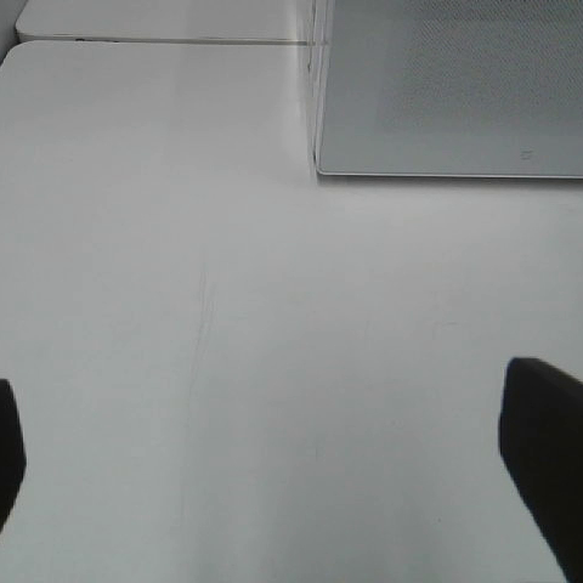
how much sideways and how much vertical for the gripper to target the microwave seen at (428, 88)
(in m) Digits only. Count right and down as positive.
[0.13, -0.04]
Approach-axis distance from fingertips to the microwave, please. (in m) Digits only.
0.38
